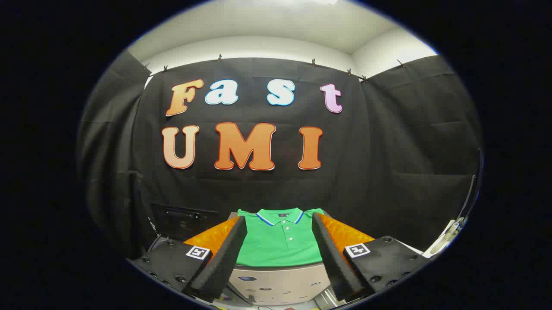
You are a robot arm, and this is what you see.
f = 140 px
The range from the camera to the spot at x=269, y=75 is 33.5 inches.
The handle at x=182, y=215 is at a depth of 18.2 inches.
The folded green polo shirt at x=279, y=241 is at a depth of 13.8 inches.
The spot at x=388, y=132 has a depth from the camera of 33.8 inches.
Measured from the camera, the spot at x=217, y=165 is 31.2 inches away.
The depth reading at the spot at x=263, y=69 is 33.0 inches.
